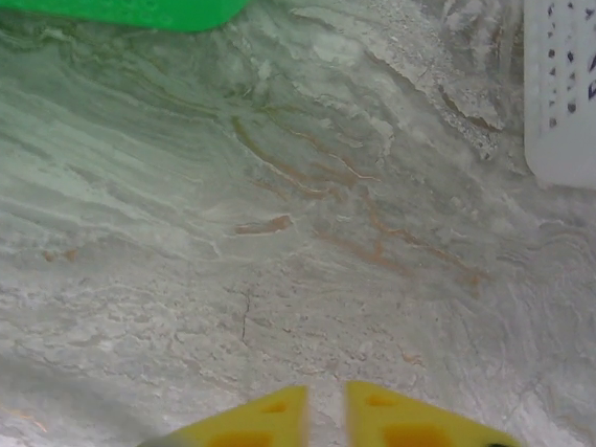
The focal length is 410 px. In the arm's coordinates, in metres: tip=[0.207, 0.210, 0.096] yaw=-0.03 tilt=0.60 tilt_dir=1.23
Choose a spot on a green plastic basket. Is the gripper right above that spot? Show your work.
Green plastic basket: at (173, 13)
Going straight down, the gripper lands at: (287, 356)
Gap right in the picture ≈ -0.045 m
Gap up in the picture ≈ 0.132 m
Picture right, in the arm's axes = (cos(yaw), sin(yaw)) = (cos(-0.03), sin(-0.03)) = (1.000, -0.030)
Picture up, in the arm's axes = (-sin(yaw), cos(yaw)) = (0.030, 1.000)
Move = gap right × picture right + gap up × picture up = -0.045 × (1.000, -0.030) + 0.132 × (0.030, 1.000) = (-0.041, 0.133) m
New position = tip + move = (0.207, 0.210) + (-0.041, 0.133) = (0.166, 0.343) m
Distance to move = √((-0.041)² + 0.133²) = 0.139 m
Lined up (within 0.02 m)? 0.139 ≥ 0.02, so no
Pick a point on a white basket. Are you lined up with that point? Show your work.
White basket: at (589, 44)
Going straight down, the gripper lands at: (287, 356)
Gap right in the picture ≈ 0.107 m
Gap up in the picture ≈ 0.115 m
Picture right, in the arm's axes = (cos(yaw), sin(yaw)) = (cos(-0.03), sin(-0.03)) = (1.000, -0.030)
Picture up, in the arm's axes = (-sin(yaw), cos(yaw)) = (0.030, 1.000)
Move = gap right × picture right + gap up × picture up = 0.107 × (1.000, -0.030) + 0.115 × (0.030, 1.000) = (0.110, 0.112) m
New position = tip + move = (0.207, 0.210) + (0.110, 0.112) = (0.317, 0.322) m
Distance to move = √(0.110² + 0.112²) = 0.157 m
Lined up (within 0.02 m)? 0.157 ≥ 0.02, so no
